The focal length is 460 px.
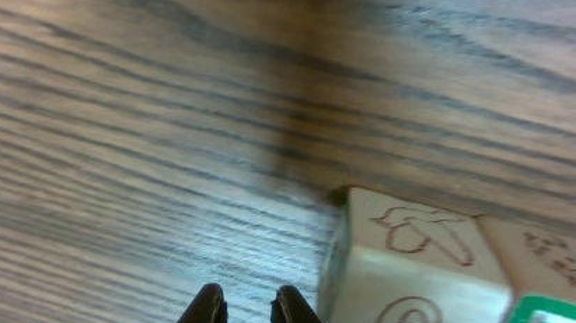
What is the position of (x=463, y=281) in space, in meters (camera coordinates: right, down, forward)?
(0.032, 0.022, 0.087)

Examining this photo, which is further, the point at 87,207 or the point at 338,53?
the point at 87,207

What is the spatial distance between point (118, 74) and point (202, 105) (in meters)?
0.023

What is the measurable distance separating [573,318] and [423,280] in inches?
1.04

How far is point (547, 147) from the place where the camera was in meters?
0.107

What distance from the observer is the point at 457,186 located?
11.2 cm

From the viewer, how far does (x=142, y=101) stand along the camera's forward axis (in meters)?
0.111

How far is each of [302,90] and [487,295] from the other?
5.6 centimetres

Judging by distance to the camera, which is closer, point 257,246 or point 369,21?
point 369,21

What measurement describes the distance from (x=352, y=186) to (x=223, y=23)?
1.98 inches

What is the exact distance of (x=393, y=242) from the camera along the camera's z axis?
0.303 ft

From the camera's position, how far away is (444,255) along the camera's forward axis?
9.2 centimetres

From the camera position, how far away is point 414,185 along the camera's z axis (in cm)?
11.3

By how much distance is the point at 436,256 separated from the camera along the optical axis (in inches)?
3.59

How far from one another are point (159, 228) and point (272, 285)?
0.035 meters

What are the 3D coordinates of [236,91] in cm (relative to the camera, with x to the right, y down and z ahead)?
(-1.3, -1.7, 10.8)

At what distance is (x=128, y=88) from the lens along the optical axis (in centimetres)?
11.1

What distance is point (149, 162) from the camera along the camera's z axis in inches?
4.62

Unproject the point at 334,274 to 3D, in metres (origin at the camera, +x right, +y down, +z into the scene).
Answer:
(0.009, 0.023, 0.097)

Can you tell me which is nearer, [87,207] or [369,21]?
[369,21]

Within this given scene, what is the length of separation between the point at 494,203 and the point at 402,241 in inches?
1.28
